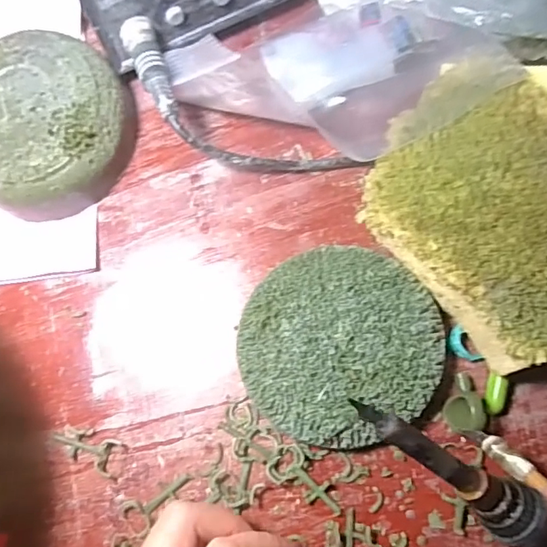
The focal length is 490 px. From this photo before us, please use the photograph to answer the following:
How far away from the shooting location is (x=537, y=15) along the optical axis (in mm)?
271

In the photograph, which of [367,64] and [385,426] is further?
[367,64]

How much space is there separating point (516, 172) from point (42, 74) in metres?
0.25

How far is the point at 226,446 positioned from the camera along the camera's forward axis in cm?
26.3

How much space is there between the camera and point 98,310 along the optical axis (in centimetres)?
28.6

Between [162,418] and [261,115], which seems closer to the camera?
[162,418]

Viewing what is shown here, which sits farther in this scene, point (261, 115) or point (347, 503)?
point (261, 115)

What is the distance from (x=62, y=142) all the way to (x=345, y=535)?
0.26 m

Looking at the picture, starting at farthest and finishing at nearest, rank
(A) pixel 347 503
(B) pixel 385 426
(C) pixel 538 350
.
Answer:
1. (A) pixel 347 503
2. (C) pixel 538 350
3. (B) pixel 385 426

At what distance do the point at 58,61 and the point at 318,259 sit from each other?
183 millimetres

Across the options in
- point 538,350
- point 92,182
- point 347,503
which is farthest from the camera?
point 92,182

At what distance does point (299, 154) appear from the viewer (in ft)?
0.99

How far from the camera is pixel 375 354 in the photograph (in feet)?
0.82

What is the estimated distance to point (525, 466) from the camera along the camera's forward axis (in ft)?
0.70

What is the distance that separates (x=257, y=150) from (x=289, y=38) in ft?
0.21

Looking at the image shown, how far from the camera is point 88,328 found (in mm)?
285

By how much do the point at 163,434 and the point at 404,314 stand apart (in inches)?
5.81

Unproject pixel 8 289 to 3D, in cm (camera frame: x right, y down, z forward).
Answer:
(-16.6, 1.0, 29.4)

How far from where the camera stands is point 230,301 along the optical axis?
0.28 metres

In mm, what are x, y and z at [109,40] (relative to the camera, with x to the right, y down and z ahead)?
(-92, -126, 283)

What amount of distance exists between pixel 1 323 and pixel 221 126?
0.588 feet

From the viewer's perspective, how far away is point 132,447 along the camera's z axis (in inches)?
10.45

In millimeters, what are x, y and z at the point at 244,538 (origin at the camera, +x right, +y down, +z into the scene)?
(-13, 119, 205)
